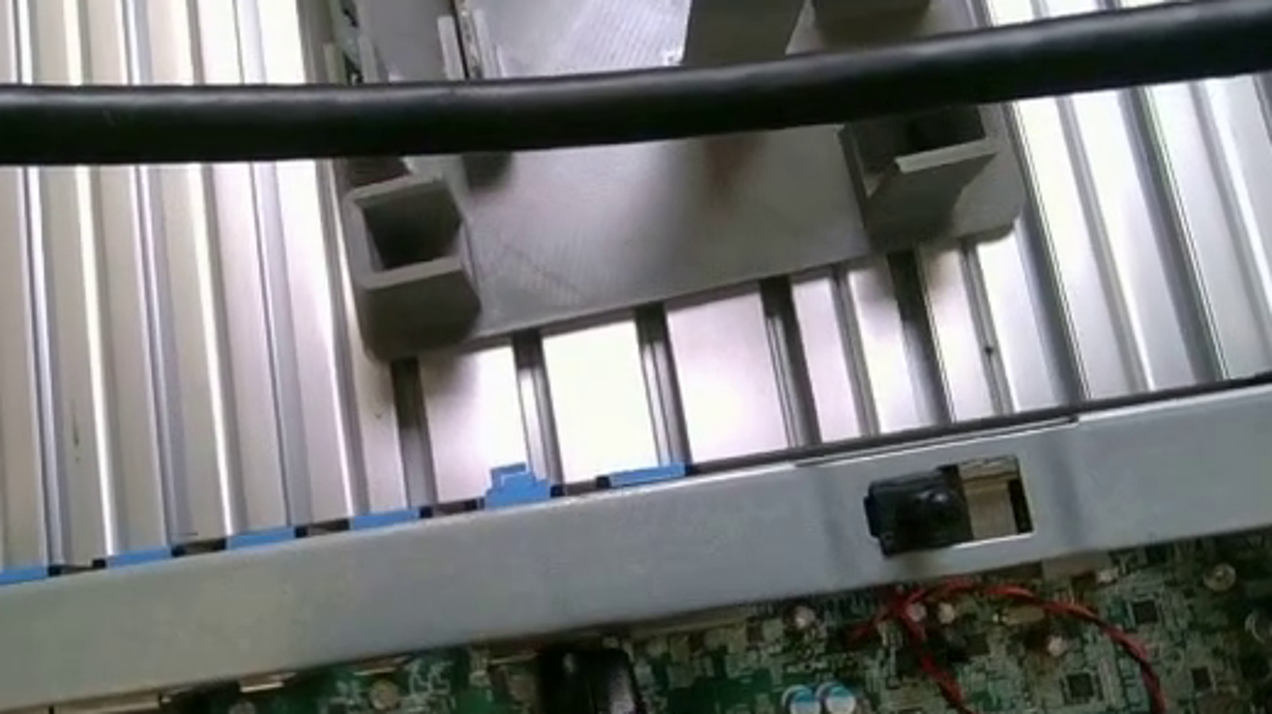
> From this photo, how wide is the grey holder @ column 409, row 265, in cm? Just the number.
3.3
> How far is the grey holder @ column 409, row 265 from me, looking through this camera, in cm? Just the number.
26.8
